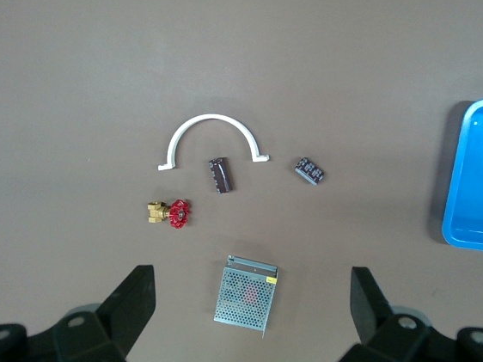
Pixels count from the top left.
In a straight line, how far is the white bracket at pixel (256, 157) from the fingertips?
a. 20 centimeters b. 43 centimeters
b
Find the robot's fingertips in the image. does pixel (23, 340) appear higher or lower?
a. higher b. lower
b
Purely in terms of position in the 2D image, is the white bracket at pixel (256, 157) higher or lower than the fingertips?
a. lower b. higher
b
